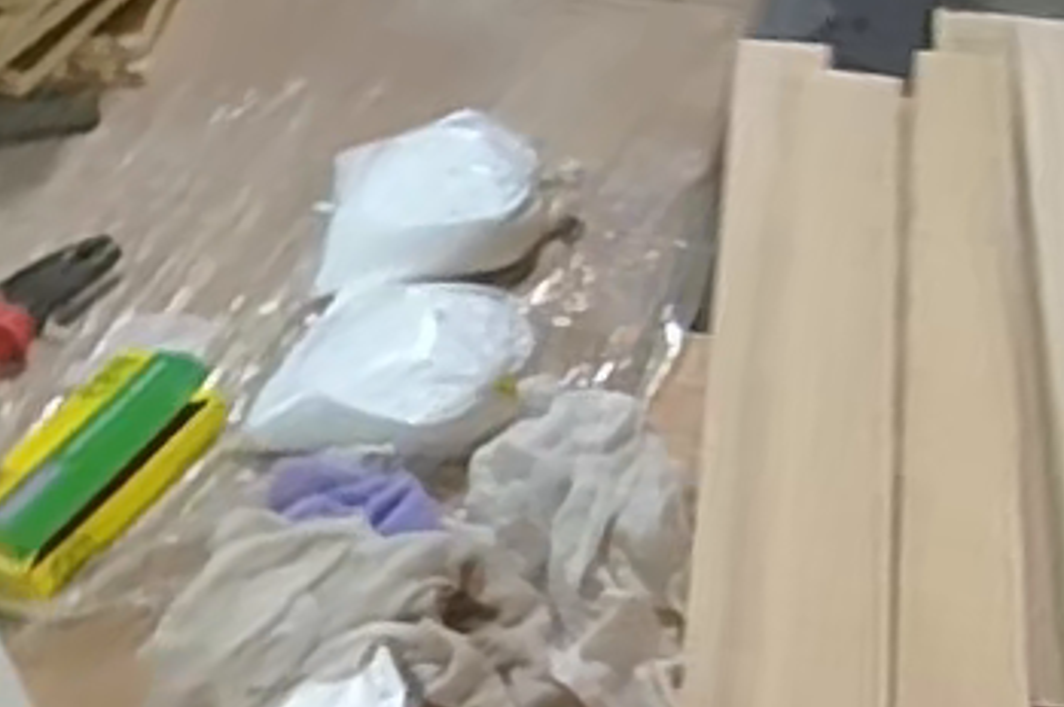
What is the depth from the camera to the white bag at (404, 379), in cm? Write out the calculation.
Edge pixels: (251, 399), (516, 407)
Actual size across the view ≈ 12.3 cm
Apparent size = √((516 - 251)² + (407 - 399)²) = 265 px
Focal length ≈ 1730 px
Distance = focal length × actual size / apparent size = 1730 × 12.3 / 265 = 80.3 cm
